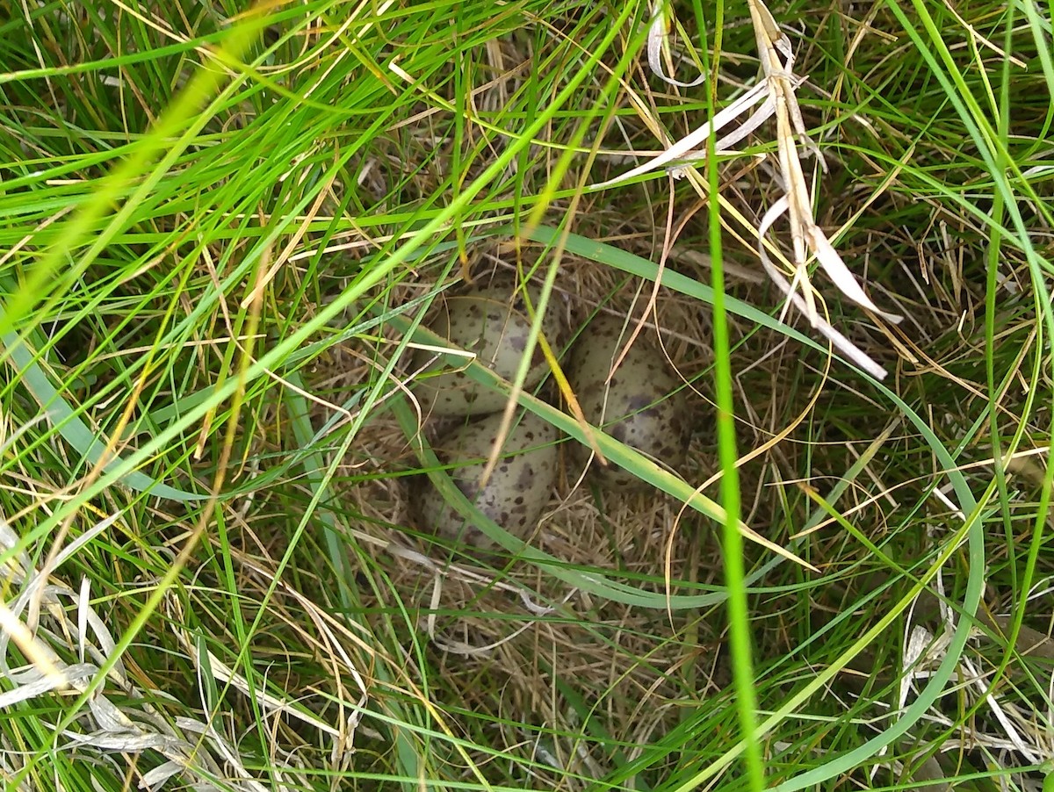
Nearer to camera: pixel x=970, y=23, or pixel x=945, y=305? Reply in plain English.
Pixel x=970, y=23, by the look of it.
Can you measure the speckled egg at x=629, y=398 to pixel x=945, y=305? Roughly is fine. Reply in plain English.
roughly 96 millimetres
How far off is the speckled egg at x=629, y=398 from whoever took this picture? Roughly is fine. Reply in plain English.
Estimated at 325 millimetres.
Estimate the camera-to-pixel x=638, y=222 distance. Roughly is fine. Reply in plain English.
Around 331 millimetres.
